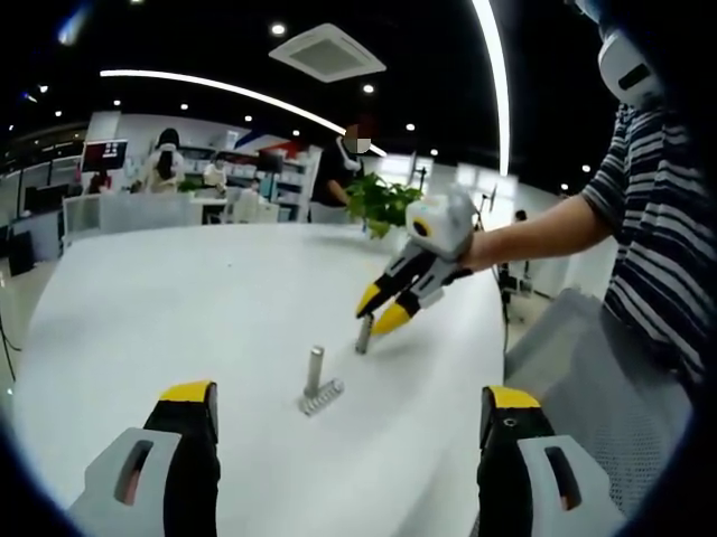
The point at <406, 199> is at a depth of 91.3 cm.
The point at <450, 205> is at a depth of 24.0 cm.
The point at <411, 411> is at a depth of 21.5 cm.
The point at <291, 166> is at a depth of 484.3 cm.
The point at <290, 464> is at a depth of 13.5 cm.
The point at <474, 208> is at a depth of 23.5 cm.
